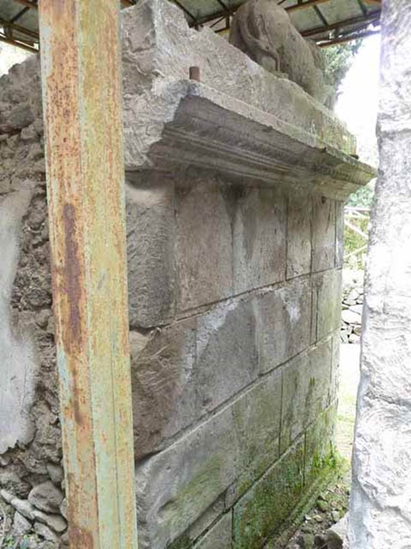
What length does the stone block at pixel 150,252 have?
Options: 0.55 m | 0.88 m | 0.34 m
0.55 m
